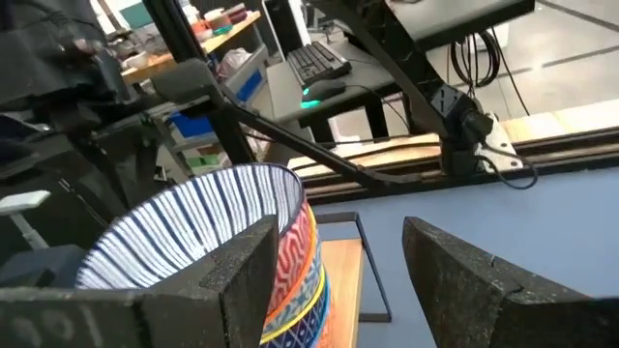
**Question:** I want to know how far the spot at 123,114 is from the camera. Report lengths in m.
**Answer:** 0.217

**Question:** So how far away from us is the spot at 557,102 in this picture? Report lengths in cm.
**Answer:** 195.3

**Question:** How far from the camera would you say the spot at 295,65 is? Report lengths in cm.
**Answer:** 108.1

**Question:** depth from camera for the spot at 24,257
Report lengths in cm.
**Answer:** 116.7

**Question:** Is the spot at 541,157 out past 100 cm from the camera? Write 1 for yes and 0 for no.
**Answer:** 0

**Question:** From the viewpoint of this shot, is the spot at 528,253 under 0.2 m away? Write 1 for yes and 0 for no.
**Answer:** 0

